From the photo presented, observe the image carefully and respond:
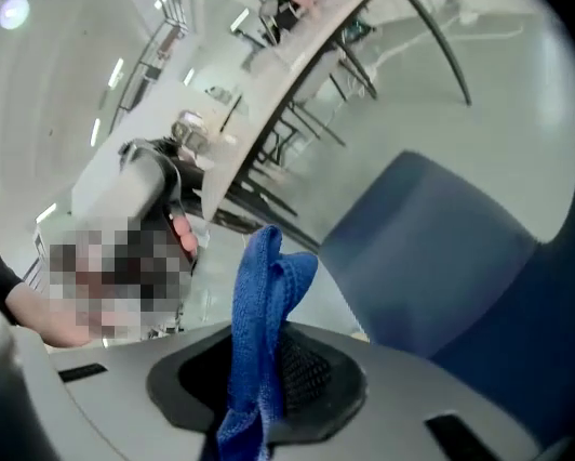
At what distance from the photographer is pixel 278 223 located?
49.9cm

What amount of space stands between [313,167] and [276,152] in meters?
0.698

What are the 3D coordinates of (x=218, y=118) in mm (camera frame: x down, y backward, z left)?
(-2513, -3037, 1431)

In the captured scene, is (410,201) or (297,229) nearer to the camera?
(410,201)

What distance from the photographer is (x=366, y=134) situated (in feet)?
3.285

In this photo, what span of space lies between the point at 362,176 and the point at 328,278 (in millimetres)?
638

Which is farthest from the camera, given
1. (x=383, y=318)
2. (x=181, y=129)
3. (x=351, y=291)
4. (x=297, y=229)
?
(x=181, y=129)

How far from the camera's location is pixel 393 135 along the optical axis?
2.791 feet

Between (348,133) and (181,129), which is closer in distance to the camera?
(348,133)

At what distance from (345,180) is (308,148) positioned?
1.996ft

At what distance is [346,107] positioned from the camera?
1221 millimetres

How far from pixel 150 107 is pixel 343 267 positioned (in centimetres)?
439.3

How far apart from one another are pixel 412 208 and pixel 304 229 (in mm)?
848

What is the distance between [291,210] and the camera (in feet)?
4.040

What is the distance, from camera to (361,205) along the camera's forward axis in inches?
16.68

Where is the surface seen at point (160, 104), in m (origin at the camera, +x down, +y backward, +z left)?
(-2.727, -2.323, 2.520)

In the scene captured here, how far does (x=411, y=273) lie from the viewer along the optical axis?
0.287 metres

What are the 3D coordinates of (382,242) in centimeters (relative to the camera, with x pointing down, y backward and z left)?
(2.6, -35.4, -21.7)

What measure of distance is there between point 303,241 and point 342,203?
1.853 feet

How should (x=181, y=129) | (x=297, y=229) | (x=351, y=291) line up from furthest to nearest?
(x=181, y=129) → (x=297, y=229) → (x=351, y=291)

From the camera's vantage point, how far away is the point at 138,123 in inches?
90.14

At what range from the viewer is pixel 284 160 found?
166.6 centimetres
